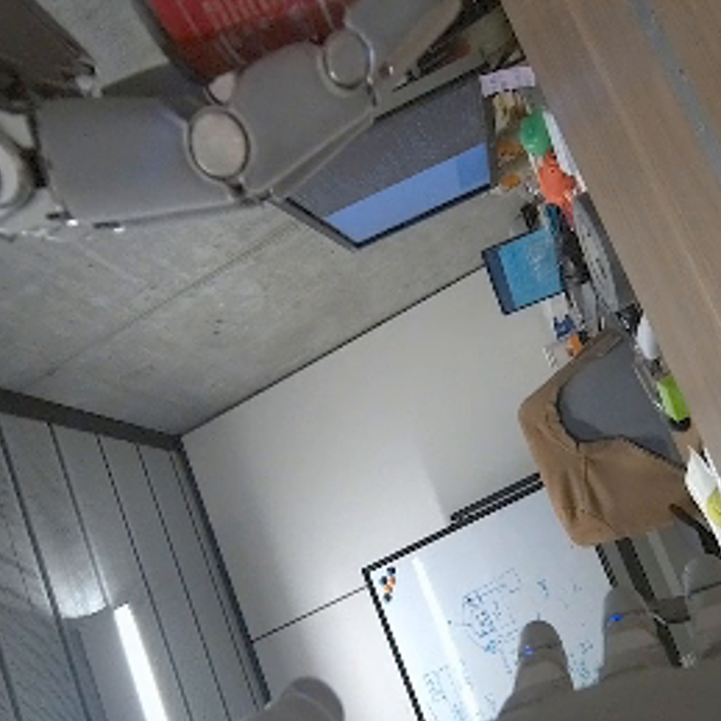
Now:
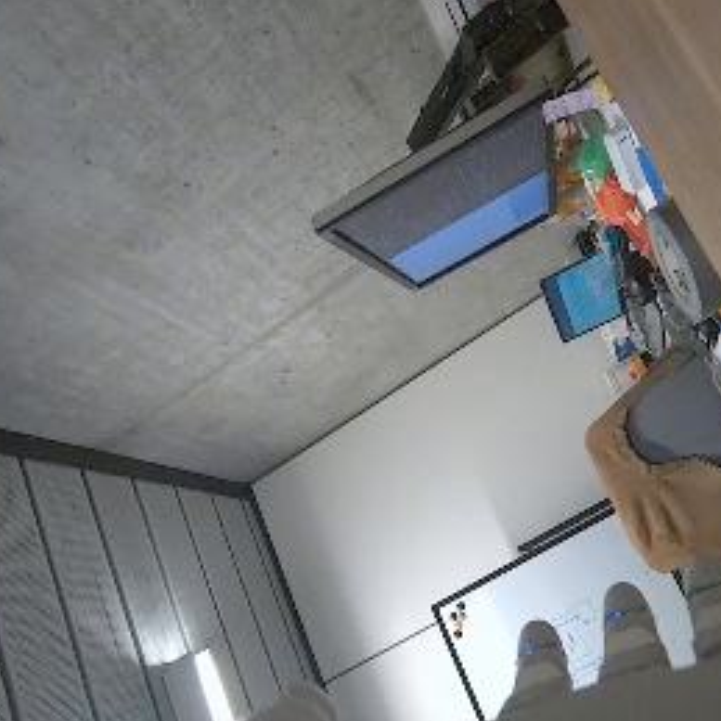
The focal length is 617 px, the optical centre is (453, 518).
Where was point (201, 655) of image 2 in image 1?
[121, 610]
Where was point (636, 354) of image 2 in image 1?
[573, 332]
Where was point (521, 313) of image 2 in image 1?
[463, 281]
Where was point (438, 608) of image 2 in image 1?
[368, 571]
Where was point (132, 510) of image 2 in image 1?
[48, 457]
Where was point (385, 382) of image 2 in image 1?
[324, 341]
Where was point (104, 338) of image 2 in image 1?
[18, 272]
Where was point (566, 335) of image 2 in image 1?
[507, 307]
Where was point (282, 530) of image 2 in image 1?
[212, 486]
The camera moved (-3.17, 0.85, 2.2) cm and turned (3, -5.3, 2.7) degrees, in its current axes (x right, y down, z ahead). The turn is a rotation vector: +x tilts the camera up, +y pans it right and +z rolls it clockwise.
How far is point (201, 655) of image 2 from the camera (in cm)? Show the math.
Match in image 1: (121, 610)
Lens distortion: small, but non-square pixels can throw off triangulation
Depth ~ 185.7 cm
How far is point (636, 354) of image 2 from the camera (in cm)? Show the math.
Match in image 1: (573, 332)
Lens distortion: small, but non-square pixels can throw off triangulation
Depth ~ 216.7 cm
